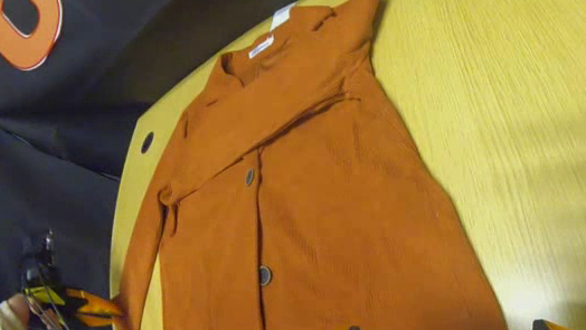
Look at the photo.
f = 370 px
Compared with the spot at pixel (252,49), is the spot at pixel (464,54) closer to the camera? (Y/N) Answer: Y.
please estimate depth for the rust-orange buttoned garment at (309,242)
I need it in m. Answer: Roughly 0.339m.
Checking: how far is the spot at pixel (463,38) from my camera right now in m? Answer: Roughly 0.333m.
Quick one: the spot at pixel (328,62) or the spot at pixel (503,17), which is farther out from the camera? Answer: The spot at pixel (328,62).
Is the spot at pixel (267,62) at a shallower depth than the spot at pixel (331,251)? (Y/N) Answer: N.
